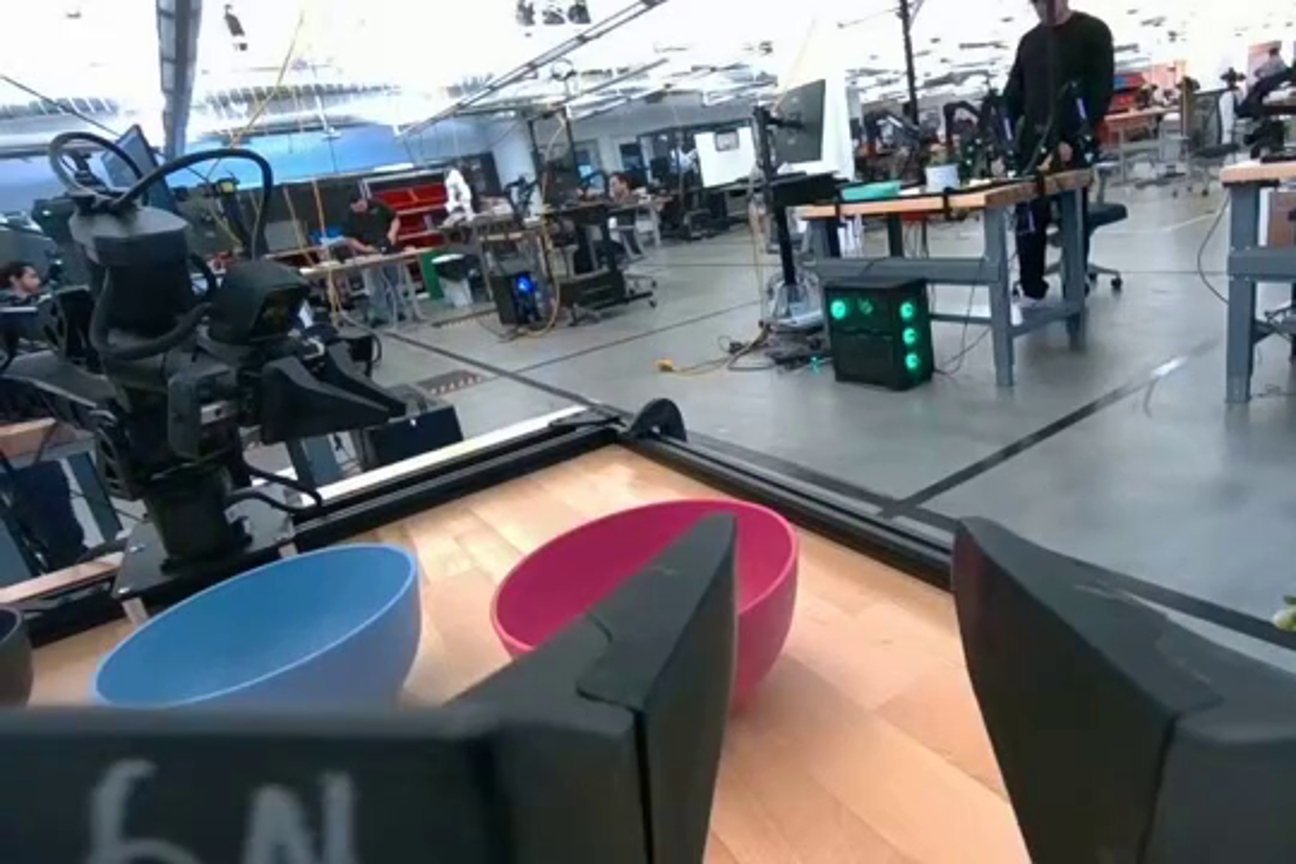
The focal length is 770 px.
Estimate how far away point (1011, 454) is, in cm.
278.1
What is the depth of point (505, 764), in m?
0.039
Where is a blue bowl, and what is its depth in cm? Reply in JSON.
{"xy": [296, 608], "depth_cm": 46.6}
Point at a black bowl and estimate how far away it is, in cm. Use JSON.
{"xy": [13, 622], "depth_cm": 45.1}
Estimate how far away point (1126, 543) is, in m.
2.103
